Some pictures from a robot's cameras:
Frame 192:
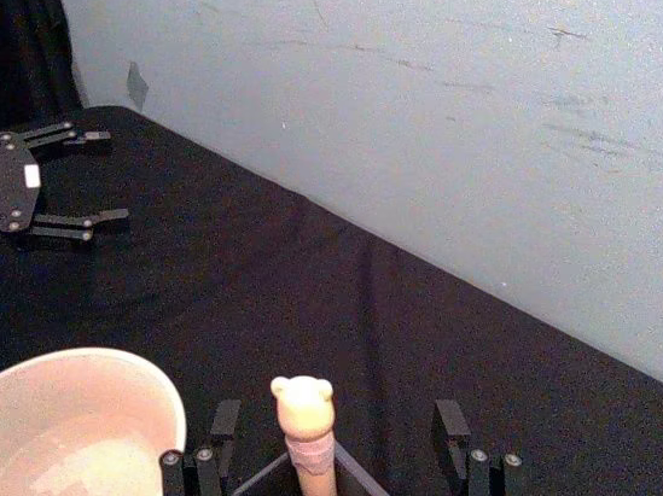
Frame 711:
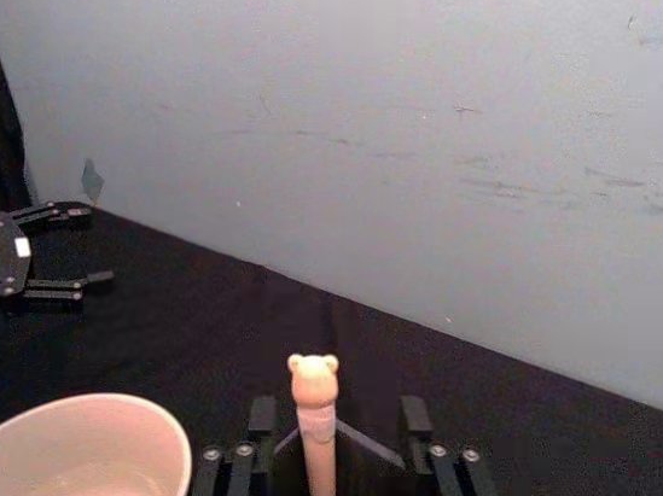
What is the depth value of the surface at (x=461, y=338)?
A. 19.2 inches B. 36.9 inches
A
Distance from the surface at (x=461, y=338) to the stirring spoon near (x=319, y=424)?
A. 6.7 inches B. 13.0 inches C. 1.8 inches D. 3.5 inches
B
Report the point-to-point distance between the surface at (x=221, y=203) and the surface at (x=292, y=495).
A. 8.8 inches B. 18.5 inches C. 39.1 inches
B
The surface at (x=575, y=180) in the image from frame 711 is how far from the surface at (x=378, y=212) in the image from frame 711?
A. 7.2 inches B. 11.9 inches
A
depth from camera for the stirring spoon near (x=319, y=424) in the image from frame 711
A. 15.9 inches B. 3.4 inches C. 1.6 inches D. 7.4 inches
D
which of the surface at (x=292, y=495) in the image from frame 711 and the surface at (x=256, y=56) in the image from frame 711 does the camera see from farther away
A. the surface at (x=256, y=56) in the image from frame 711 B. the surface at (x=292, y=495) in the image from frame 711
A
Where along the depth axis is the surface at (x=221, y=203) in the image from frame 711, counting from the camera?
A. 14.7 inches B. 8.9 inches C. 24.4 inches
C
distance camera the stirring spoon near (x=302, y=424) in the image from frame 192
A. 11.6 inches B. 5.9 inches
B
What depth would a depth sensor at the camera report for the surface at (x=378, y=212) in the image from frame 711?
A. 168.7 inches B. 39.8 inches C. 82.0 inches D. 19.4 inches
D
